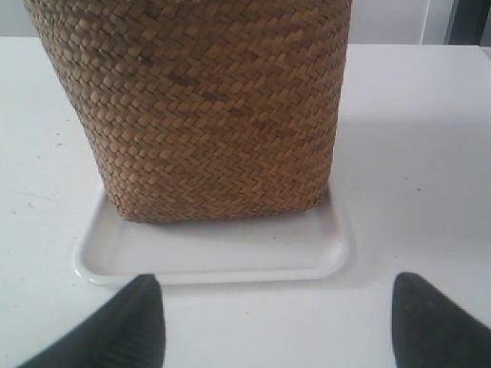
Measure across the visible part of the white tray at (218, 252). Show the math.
Actual span ≈ 20.4 cm
Edges: (79, 240), (348, 231)
Apparent span = √((348 − 79)² + (240 − 231)²) = 269 px
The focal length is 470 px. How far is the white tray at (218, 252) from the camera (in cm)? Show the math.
Distance from the camera = focal length × actual span / apparent span = 470 × 20.4 / 269 = 35.6 cm
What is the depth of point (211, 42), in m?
0.253
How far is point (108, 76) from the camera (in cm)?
26.4
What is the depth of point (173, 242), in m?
0.359
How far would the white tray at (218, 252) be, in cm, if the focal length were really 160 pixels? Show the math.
Distance from the camera = focal length × actual span / apparent span = 160 × 20.4 / 269 = 12.1 cm
